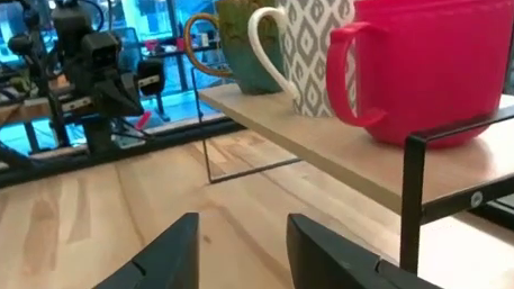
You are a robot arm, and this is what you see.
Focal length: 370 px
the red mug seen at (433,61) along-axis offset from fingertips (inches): 4.5
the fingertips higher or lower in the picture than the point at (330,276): higher
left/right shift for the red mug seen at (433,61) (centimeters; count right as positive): 10.9
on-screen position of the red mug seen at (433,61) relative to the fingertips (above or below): above
